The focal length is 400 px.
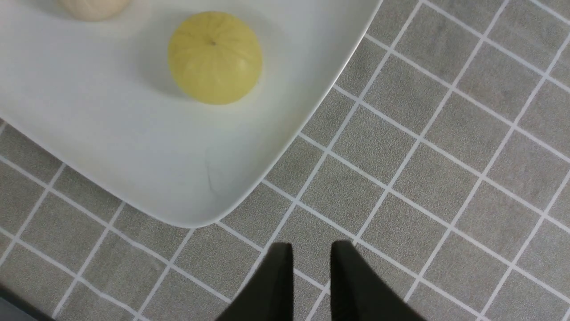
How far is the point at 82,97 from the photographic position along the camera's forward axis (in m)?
0.270

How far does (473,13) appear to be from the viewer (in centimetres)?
27.8

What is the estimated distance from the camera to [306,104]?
0.262 metres

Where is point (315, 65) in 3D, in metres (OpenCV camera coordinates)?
(0.014, -0.068, 0.269)

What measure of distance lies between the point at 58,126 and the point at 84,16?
0.074 meters

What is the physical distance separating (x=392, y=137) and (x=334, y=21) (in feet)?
0.286

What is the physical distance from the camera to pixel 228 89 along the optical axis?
234mm

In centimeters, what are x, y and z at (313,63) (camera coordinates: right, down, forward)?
(1.3, -7.0, 27.0)

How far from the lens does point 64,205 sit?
0.908 ft

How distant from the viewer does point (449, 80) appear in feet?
0.907

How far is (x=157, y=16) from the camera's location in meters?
0.273

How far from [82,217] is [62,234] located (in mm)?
18

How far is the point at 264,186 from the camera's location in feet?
0.902

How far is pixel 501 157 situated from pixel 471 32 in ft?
0.287

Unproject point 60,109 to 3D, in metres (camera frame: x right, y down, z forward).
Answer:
(-0.154, -0.039, 0.269)

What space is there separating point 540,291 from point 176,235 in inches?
9.74

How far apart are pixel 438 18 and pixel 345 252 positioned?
0.228 meters

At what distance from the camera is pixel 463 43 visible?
0.277 metres
